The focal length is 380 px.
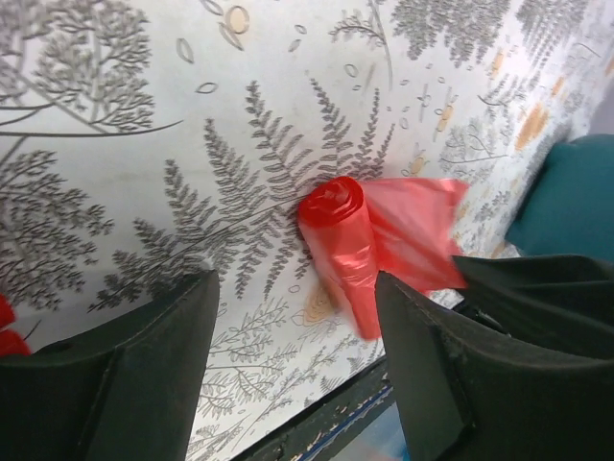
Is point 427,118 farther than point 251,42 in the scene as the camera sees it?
Yes

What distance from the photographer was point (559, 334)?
0.166 m

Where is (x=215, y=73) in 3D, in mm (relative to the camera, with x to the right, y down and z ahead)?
(-25, -48, 113)

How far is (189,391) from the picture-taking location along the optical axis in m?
0.114

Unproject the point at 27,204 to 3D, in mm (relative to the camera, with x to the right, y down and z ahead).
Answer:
(-68, -7, 93)

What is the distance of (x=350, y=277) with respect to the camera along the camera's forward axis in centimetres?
18.5

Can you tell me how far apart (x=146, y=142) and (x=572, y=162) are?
52.6 centimetres

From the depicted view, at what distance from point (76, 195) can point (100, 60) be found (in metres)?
0.035

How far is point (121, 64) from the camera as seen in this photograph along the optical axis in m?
0.094

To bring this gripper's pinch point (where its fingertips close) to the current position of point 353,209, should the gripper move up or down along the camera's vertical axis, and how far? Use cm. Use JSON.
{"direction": "up", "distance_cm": 2.8}

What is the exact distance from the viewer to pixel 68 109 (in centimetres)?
9.0

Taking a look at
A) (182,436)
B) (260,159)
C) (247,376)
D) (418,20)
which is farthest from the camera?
(247,376)

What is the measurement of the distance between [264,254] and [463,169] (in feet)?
0.662

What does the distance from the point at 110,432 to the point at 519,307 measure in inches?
6.97

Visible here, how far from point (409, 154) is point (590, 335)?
4.89 inches

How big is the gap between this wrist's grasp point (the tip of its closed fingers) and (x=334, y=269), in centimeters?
3.7

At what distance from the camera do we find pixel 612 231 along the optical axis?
1.403 ft

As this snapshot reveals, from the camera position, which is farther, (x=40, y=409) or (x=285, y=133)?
(x=285, y=133)

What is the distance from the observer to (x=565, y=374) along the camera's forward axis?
0.145ft

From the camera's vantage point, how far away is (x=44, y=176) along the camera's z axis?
9.3cm

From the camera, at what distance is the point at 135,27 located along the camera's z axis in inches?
3.64

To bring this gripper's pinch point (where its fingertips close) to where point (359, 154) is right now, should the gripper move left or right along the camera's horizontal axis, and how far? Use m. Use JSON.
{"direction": "right", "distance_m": 0.031}

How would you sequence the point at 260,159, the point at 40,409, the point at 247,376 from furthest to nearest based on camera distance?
the point at 247,376
the point at 260,159
the point at 40,409

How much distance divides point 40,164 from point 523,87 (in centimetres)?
34.5

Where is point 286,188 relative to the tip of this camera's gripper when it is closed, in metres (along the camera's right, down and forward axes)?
(-0.004, -0.037, 0.010)

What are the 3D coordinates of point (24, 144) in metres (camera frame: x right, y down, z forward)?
(-0.065, -0.021, 0.087)

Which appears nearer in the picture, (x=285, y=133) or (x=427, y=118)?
(x=285, y=133)
